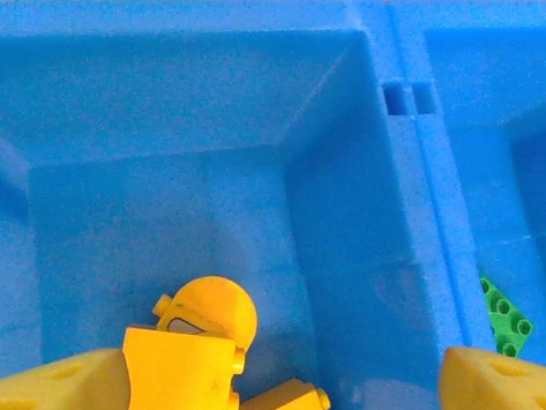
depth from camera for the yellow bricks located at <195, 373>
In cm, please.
roughly 15.7 cm
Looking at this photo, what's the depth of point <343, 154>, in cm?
roughly 17.1 cm
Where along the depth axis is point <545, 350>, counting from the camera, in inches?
roughly 10.4 in
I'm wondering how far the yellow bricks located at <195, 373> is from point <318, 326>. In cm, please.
roughly 7.9 cm
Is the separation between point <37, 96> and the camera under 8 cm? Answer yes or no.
no
